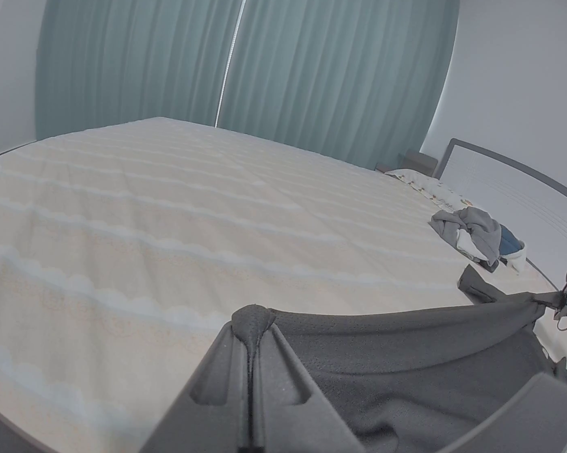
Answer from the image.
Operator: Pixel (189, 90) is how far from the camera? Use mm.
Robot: Looks like 1112 mm.
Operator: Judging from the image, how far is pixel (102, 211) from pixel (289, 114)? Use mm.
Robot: Around 1390 mm.
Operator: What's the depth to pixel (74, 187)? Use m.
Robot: Approximately 0.20 m.
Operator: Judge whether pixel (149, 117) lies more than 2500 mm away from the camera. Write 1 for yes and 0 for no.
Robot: 0
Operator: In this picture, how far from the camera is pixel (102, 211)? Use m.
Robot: About 0.19 m.
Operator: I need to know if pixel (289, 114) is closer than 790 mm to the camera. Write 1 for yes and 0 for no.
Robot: 0
